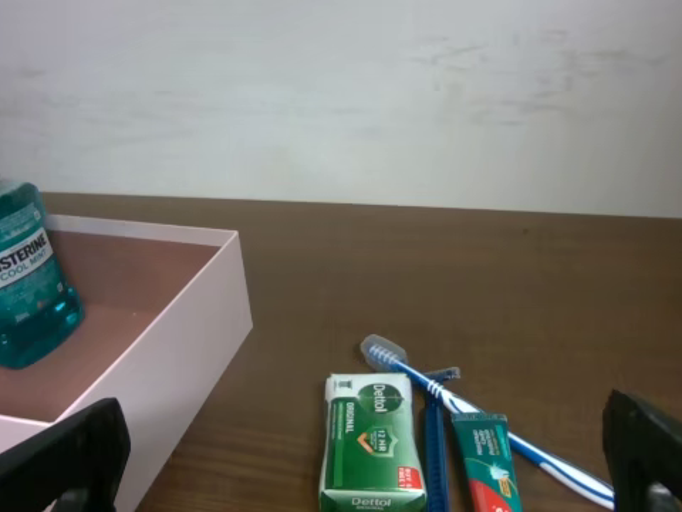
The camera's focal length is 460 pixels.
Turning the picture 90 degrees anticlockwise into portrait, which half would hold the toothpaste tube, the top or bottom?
Top.
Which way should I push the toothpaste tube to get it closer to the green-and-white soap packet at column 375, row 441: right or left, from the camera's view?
Left.
